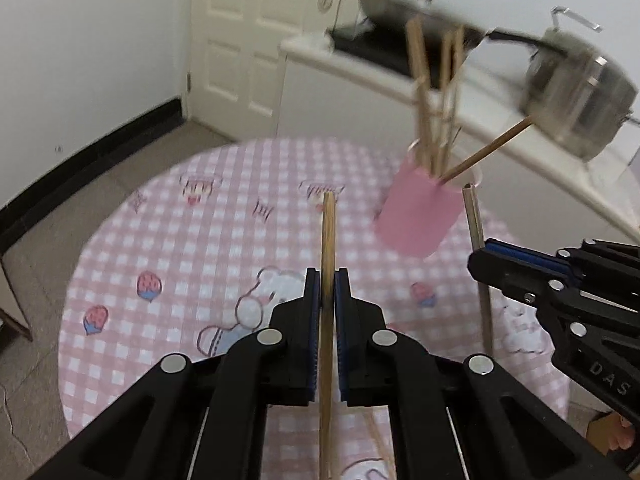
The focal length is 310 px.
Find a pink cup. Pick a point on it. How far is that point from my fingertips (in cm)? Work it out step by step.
Where the fingertips would meet: at (327, 281), depth ~ 13.1 cm
Pink cup: at (421, 209), depth ~ 28.8 cm
Forward = object depth - fingertip depth = 28.8 - 13.1 = 15.7 cm
Right of the fingertips ~ 8.9 cm
Down from the fingertips ~ -2.6 cm
Distance = sqrt(forward**2 + right**2 + down**2) = sqrt(15.7**2 + 8.9**2 + (-2.6)**2) = 18.2 cm
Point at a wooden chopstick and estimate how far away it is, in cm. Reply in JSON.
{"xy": [329, 215], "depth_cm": 14.5}
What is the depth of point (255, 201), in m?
0.352
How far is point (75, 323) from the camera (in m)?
0.199
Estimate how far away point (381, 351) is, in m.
0.073
